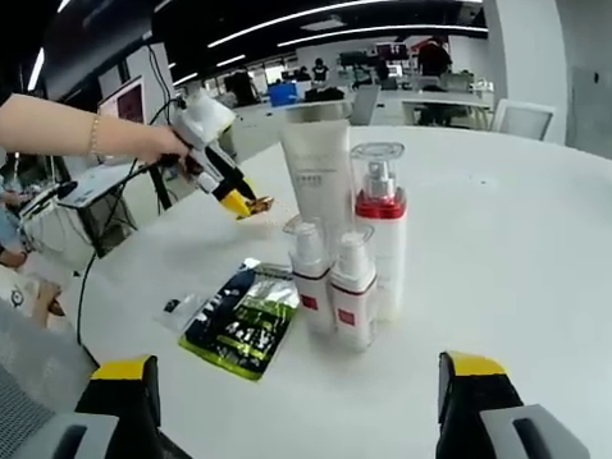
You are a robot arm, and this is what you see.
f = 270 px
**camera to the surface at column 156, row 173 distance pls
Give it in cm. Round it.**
Around 80 centimetres

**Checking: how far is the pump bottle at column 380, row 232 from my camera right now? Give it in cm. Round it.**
Around 20 centimetres

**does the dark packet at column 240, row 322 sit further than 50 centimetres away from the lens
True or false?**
False

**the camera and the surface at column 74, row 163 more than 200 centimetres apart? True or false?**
True

